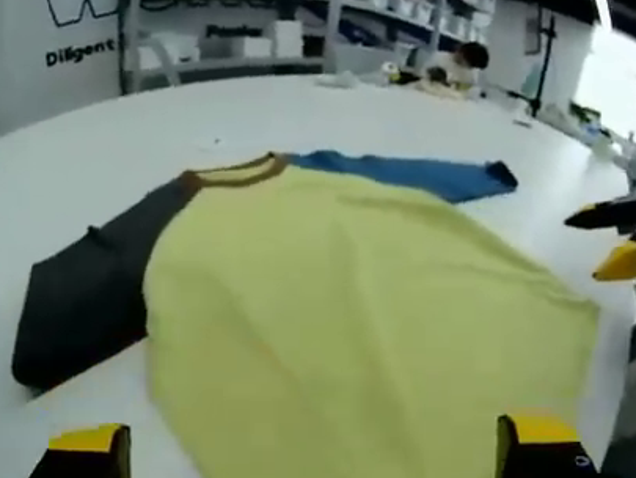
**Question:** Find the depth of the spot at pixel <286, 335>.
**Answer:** 0.21 m

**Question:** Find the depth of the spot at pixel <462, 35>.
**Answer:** 3.41 m

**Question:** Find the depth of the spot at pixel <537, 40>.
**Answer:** 1.36 m

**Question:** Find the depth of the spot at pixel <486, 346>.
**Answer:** 0.22 m

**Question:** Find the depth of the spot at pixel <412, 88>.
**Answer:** 1.27 m

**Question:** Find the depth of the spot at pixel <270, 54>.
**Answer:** 2.24 m

